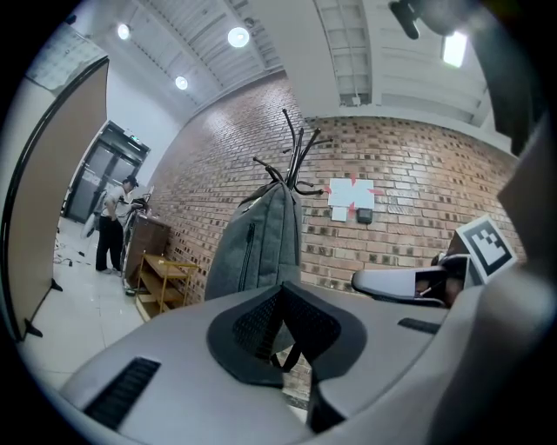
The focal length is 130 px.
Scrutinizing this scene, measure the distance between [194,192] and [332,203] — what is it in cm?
161.7

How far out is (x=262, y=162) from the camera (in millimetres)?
565

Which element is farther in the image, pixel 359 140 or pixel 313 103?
pixel 313 103

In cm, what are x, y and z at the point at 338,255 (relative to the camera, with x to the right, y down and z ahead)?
(33.7, 19.4, 69.4)

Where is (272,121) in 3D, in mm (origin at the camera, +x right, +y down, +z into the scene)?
(-71, -1212, 1363)

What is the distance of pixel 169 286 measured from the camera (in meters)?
0.992

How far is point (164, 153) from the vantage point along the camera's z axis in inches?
137.09

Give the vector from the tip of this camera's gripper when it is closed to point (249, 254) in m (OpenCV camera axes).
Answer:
(-0.071, 0.018, 0.162)

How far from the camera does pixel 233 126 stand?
5.675ft

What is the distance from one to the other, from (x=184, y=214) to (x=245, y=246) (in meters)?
1.627

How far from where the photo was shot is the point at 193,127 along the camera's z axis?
9.479ft

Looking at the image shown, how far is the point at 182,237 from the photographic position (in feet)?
4.322

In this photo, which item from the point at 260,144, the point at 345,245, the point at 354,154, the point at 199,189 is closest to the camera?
the point at 345,245

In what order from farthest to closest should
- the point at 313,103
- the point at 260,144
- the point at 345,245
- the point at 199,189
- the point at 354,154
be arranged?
the point at 199,189
the point at 260,144
the point at 313,103
the point at 354,154
the point at 345,245

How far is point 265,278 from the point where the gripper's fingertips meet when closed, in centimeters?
14.8

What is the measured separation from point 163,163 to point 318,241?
184.88 inches

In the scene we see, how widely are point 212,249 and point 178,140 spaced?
4.319 meters

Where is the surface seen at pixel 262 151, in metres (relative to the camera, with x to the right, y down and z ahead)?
(-0.164, -0.701, 1.225)

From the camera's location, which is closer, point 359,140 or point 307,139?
point 359,140

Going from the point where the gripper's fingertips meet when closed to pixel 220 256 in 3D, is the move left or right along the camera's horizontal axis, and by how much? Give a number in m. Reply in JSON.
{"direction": "left", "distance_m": 0.150}

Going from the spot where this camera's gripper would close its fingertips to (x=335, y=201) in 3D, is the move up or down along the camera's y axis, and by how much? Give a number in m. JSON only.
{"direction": "up", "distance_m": 0.180}

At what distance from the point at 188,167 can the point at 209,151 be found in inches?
20.55

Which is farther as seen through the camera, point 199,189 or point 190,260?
point 199,189

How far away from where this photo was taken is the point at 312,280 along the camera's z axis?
2.309ft

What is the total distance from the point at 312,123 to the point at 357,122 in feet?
1.381

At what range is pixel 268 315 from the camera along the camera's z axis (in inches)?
3.26

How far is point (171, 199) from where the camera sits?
1.789m
